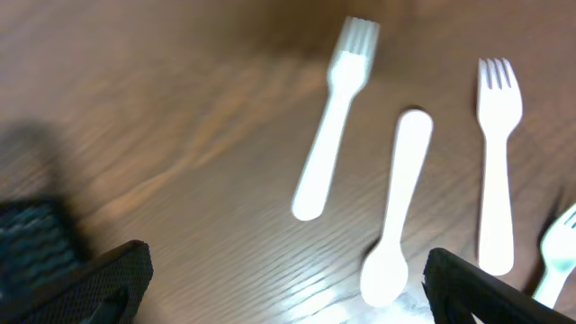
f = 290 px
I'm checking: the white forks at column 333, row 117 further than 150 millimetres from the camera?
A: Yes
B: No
A
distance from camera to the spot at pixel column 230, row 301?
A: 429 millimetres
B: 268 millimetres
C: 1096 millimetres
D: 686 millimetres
B
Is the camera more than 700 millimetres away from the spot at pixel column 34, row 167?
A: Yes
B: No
B
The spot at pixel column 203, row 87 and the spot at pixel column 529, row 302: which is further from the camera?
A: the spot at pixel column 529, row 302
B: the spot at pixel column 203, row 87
B
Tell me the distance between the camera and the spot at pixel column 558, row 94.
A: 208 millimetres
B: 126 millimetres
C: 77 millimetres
A
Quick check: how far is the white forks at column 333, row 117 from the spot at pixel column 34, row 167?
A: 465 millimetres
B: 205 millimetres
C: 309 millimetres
C
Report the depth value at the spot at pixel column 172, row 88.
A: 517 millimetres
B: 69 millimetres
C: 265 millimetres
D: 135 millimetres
C
